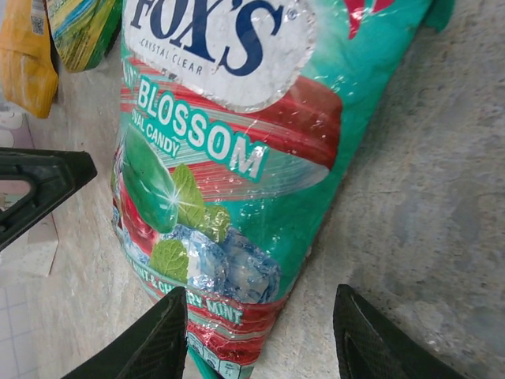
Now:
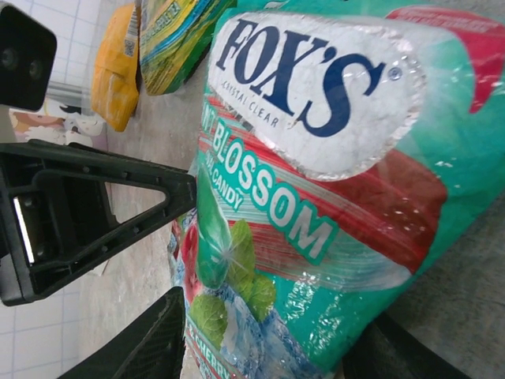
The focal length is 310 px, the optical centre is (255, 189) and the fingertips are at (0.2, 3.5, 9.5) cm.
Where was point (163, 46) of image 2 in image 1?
[75, 16]
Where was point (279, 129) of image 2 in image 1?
[204, 75]
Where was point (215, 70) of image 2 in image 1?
[131, 30]
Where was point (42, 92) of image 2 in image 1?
out of view
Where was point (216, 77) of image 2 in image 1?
[133, 37]
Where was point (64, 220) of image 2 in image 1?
out of view
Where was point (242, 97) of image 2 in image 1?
[164, 52]
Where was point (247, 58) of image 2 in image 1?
[161, 14]
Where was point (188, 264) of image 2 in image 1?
[131, 224]
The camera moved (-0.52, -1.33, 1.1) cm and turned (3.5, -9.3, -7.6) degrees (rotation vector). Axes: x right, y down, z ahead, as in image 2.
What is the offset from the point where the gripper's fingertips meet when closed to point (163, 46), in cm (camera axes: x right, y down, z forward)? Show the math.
Match in image 1: (75, 16)
Lens distortion: small, but the shift is too small to rely on once the turn is undone
Depth by eye ≈ 18.5 cm
Right of the camera = (x - centre x) × depth / focal length = (163 - 255) × 18.5 / 310 = -5.5 cm
Down from the camera = (y - centre y) × depth / focal length = (46 - 189) × 18.5 / 310 = -8.5 cm
Offset = (right, down, depth) - fingertips = (-5.5, -8.5, 18.5) - (0.2, 3.5, 9.5) = (-5.7, -12.0, 9.0) cm
Between the fingers? no
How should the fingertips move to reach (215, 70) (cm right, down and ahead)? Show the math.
Match in image 1: (131, 30)
Lens distortion: small, but the shift is too small to rely on once the turn is undone
Depth by eye ≈ 11.3 cm
Right of the camera = (x - centre x) × depth / focal length = (215 - 255) × 11.3 / 310 = -1.5 cm
Down from the camera = (y - centre y) × depth / focal length = (70 - 189) × 11.3 / 310 = -4.3 cm
Offset = (right, down, depth) - fingertips = (-1.5, -4.3, 11.3) - (0.2, 3.5, 9.5) = (-1.7, -7.8, 1.8) cm
Between the fingers? no
